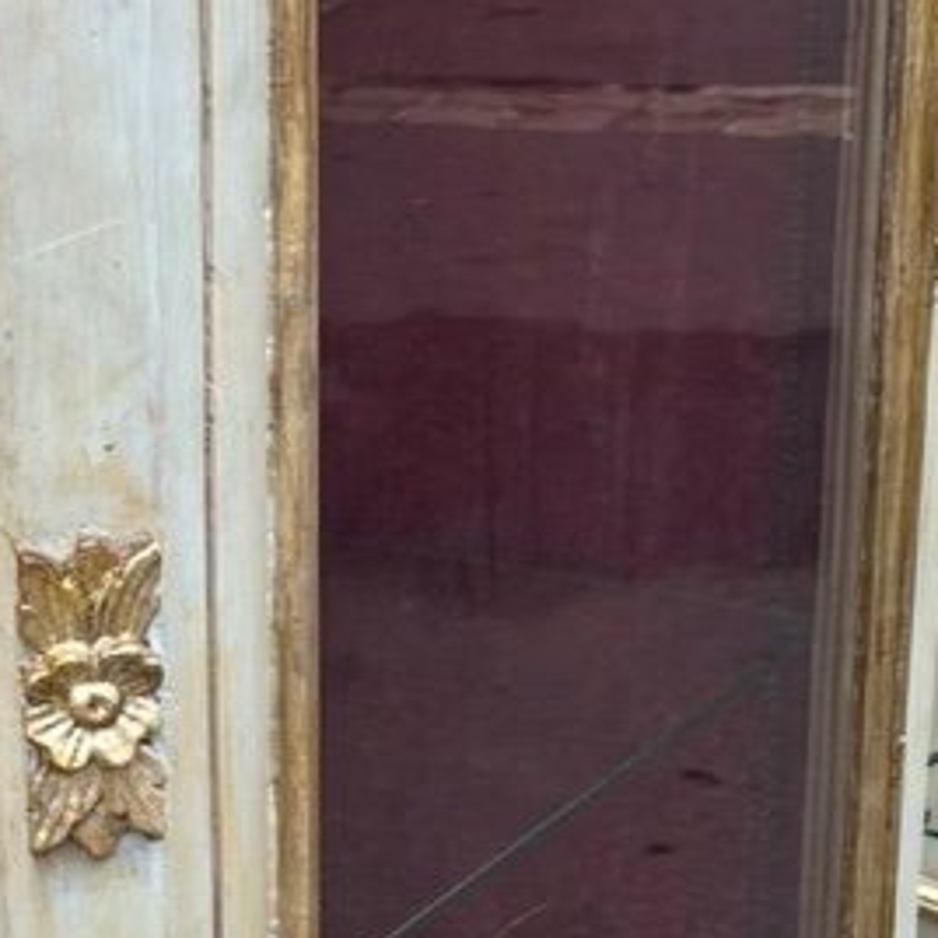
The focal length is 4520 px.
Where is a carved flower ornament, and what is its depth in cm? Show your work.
Pixel: (89, 694)
Endpoints: (89, 533), (92, 862)
Span in the image = √((92 − 89)² + (862 − 533)²) = 329 px
Physical span ≈ 9.1 cm
Depth = focal length × physical span ÷ span in the image = 4520 × 9.1 ÷ 329 = 125.0 cm
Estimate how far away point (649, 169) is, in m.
1.502
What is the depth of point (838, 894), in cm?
166.8
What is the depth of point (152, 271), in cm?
122.6
